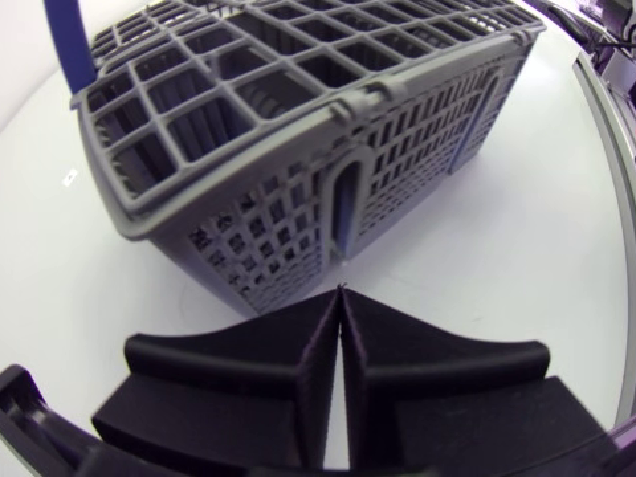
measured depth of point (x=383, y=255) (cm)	17.4
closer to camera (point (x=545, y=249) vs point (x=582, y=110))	point (x=545, y=249)
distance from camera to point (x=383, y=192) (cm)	13.0
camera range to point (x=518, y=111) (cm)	23.7
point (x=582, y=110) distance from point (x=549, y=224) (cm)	23.9
